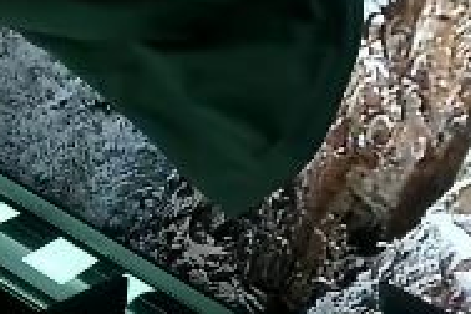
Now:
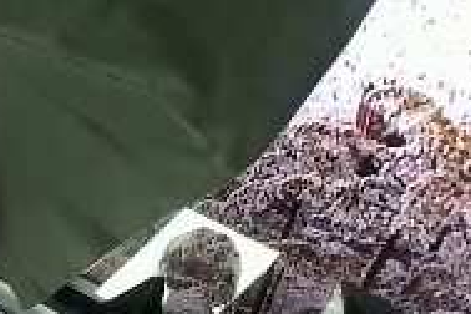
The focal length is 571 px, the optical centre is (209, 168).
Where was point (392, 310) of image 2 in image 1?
on the gripper
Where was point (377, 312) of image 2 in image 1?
on the gripper
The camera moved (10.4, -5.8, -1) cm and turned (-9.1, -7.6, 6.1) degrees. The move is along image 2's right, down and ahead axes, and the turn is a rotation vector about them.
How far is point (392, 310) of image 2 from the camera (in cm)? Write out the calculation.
Match in image 1: it moves with the camera, so can't triangulate
Estimated depth ≈ 16.3 cm
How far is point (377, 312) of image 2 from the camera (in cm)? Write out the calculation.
Match in image 1: it moves with the camera, so can't triangulate
Estimated depth ≈ 16.0 cm
